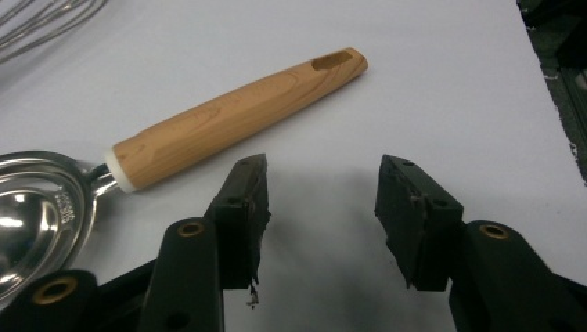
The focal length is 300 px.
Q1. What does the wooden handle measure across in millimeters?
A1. It's about 21 millimeters across.

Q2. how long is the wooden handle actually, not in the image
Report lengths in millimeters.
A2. It comes to about 127 millimeters.

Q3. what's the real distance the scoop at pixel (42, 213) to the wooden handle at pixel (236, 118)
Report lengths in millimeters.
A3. Roughly 83 millimeters in a straight line.

